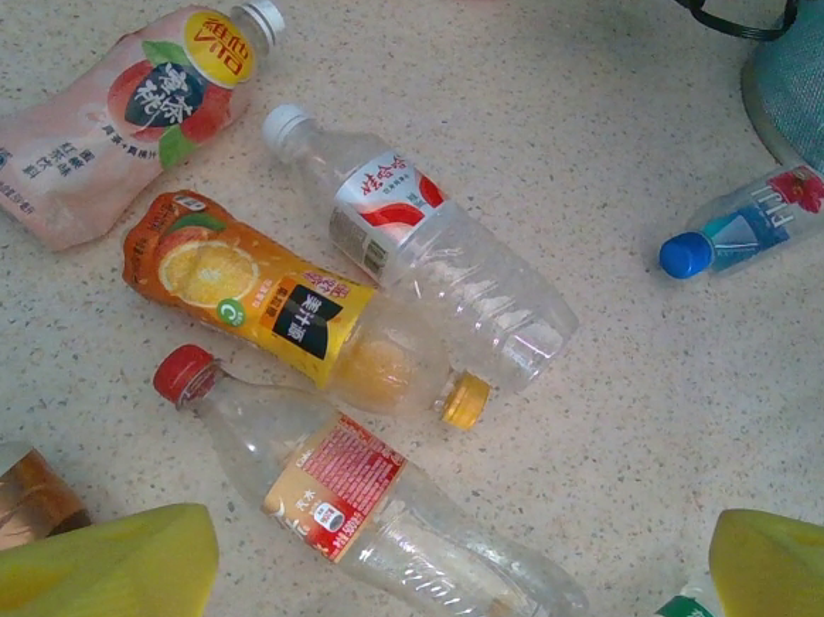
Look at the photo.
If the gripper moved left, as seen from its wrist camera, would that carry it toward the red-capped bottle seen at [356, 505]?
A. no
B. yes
B

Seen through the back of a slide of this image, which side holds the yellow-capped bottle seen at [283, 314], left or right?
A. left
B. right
B

